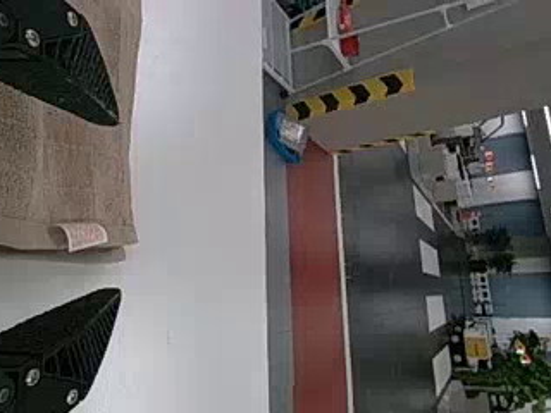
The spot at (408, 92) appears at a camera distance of 2.15 metres.
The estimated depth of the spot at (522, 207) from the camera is 12.82 metres.
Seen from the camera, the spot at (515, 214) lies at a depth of 12.92 metres.
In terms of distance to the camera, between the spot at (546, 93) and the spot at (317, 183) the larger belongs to the spot at (317, 183).
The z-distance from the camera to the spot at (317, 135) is 2.70 metres.
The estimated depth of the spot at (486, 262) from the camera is 13.40 metres.
